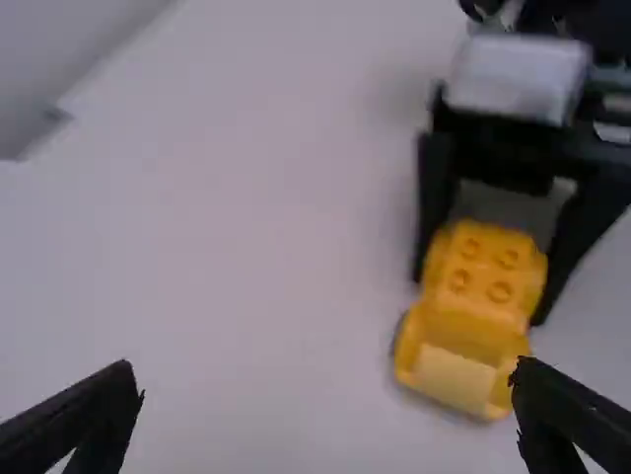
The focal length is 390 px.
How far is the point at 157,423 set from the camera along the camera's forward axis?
7.81 inches

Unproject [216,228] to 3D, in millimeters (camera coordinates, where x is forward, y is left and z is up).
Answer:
(259, 72, 8)

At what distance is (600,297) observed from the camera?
20.7 centimetres

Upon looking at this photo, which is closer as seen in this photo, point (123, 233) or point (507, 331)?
point (507, 331)

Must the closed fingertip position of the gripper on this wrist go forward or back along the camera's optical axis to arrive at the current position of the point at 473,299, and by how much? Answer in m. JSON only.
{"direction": "forward", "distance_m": 0.067}

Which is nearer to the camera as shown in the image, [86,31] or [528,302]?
[528,302]

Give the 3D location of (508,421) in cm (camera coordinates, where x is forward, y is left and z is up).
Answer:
(18.2, -8.8, -8.6)

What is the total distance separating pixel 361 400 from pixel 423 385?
0.116 ft

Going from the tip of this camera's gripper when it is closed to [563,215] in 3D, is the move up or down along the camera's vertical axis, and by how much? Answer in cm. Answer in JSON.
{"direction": "up", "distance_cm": 4.6}

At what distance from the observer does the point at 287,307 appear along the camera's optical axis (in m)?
0.224

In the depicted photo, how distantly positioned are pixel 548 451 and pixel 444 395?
0.314 ft

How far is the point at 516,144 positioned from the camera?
0.182 meters

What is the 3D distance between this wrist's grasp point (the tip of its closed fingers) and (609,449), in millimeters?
56

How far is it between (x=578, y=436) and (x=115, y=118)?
1.232ft

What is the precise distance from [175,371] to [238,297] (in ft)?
0.172

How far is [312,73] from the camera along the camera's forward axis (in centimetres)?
33.3

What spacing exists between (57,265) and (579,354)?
0.319 metres

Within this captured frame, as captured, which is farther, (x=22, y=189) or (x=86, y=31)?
(x=86, y=31)

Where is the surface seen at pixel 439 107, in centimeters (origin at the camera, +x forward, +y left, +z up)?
(19.8, -5.9, 6.9)

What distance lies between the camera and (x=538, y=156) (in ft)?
0.581

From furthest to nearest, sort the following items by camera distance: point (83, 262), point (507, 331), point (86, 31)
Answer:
point (86, 31) > point (83, 262) > point (507, 331)

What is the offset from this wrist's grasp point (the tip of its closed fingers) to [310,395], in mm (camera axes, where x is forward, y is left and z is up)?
(103, 8, -45)

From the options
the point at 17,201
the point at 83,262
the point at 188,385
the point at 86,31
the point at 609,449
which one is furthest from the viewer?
the point at 86,31

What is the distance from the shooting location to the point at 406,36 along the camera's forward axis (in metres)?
0.347

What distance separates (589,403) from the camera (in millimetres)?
69

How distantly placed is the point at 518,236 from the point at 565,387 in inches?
4.27

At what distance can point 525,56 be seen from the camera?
127 millimetres
